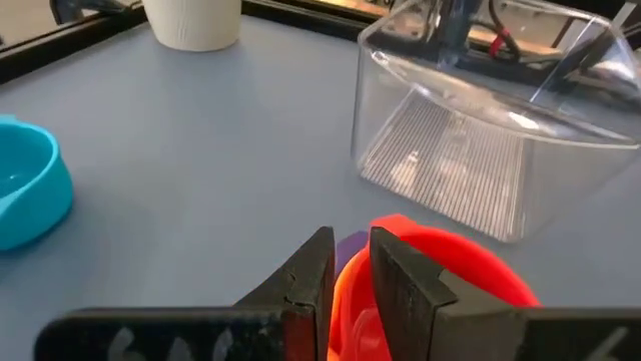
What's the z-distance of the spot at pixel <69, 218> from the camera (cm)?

19.3 centimeters.

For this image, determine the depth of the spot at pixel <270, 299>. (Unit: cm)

6.1 centimeters.

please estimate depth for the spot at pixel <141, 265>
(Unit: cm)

17.9 centimeters.

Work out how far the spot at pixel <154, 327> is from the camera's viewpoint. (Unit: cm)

3.5 centimeters.

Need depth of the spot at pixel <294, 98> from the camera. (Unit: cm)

31.7 centimeters.

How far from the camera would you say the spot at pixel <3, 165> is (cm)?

18.8 centimeters.

